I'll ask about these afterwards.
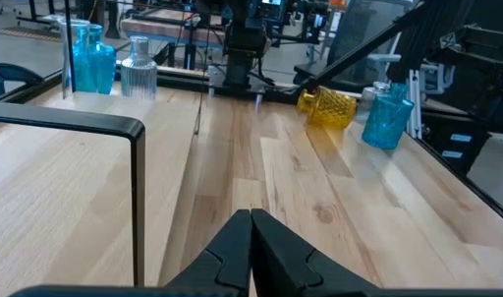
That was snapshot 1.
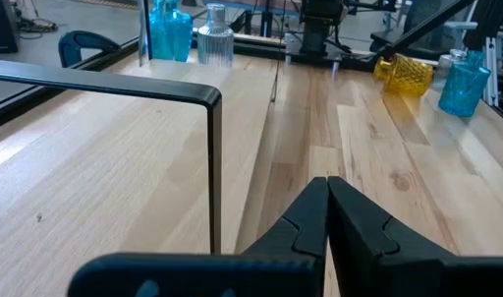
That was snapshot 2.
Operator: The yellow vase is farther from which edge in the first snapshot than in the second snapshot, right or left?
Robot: right
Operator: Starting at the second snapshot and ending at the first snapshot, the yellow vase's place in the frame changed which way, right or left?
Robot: left
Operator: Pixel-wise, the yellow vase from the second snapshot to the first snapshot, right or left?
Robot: left
